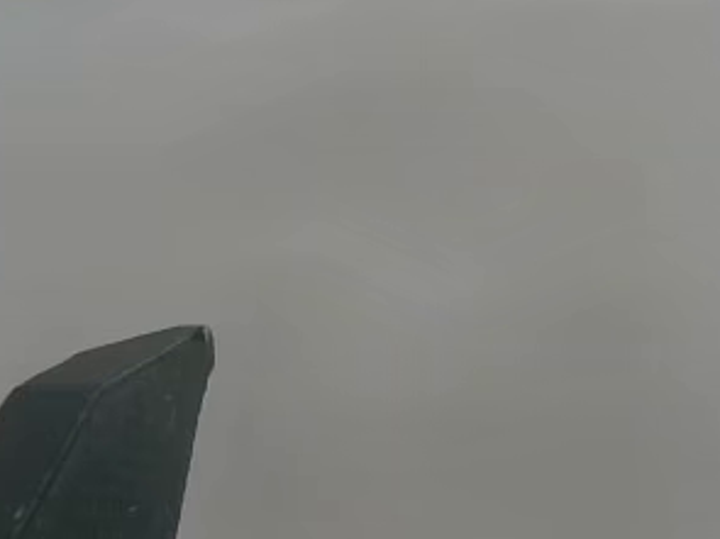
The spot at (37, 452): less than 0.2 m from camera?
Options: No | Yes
Yes
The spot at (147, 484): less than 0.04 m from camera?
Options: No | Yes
No
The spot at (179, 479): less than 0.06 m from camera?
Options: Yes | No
No
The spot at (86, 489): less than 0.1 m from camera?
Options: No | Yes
Yes
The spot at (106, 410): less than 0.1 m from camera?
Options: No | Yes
Yes
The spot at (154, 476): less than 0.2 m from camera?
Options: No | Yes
Yes
